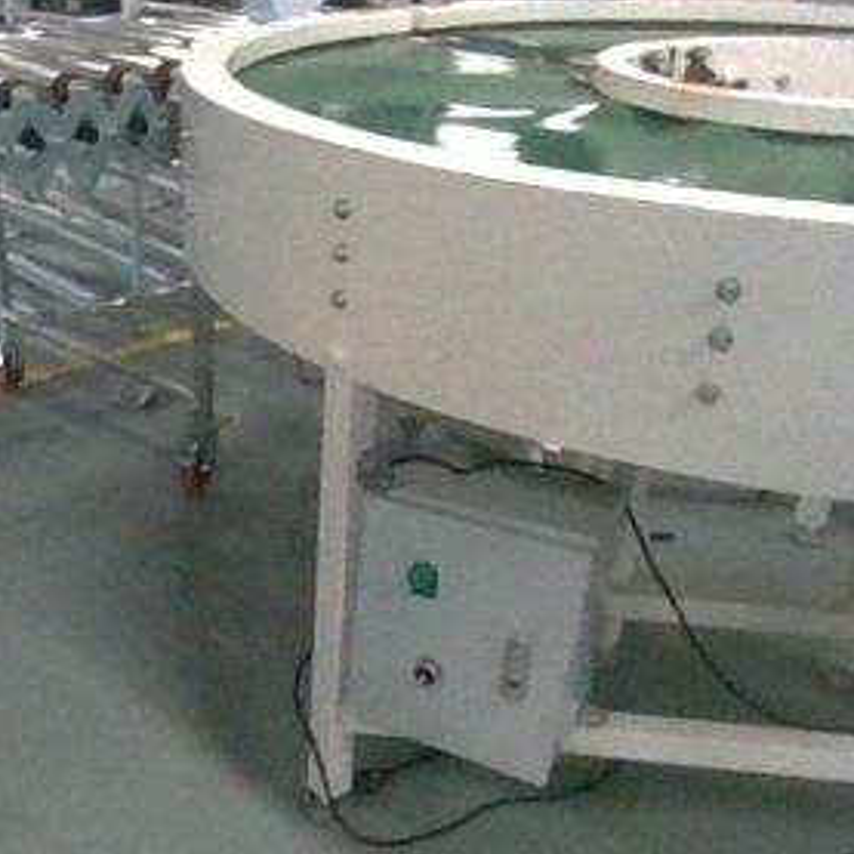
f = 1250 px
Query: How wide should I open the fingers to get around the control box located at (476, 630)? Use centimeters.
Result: 26.6
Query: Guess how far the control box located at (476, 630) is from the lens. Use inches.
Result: 53.8
